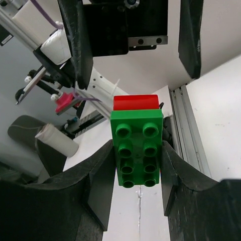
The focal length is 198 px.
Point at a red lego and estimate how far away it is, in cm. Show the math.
Location: (135, 102)
Opposite edges: (113, 103), (158, 101)
Span in the image = √((158 − 113)² + (103 − 101)²) = 45 px
Real span ≈ 3.1 cm
Distance = focal length × real span / span in the image = 198 × 3.1 / 45 = 13.6 cm
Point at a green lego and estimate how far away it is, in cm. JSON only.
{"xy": [136, 148], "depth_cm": 13.0}
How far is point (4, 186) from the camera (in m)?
0.036
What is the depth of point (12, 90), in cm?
245.9
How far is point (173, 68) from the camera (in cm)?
80.0
